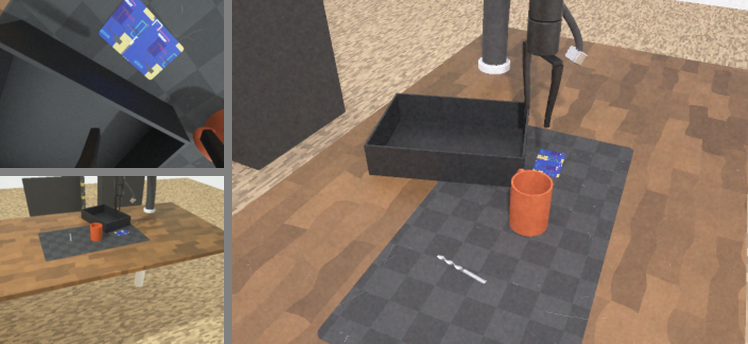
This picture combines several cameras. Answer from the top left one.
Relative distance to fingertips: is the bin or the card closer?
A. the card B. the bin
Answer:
A
